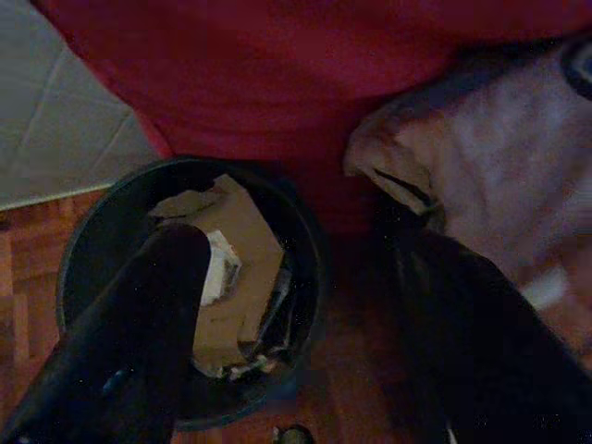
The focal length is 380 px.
- Estimate the distance that separates point (189, 235) and the printed blanket at (499, 157).
- 27.6 cm.
- Report the depth value at the waste bin at (84, 231).
- 41.6 cm.
- What is the distance between the camera and the printed blanket at (499, 157)?
- 28.9 cm.
- Need depth of point (411, 175) from the camera.
- 36.9 cm.
- From the camera's point of view, is point (487, 292) or point (126, 14) farther away?
- Point (126, 14).
- Please compute the straight-line distance between point (15, 137) and the waste bin at (84, 231).
- 23.1 cm.
- In terms of depth, which comes first from the camera: point (15, 137) or point (169, 265)?
- Point (169, 265).
- Compare the depth of point (103, 139) and point (189, 235); which is closer to the camera?
- Point (189, 235).
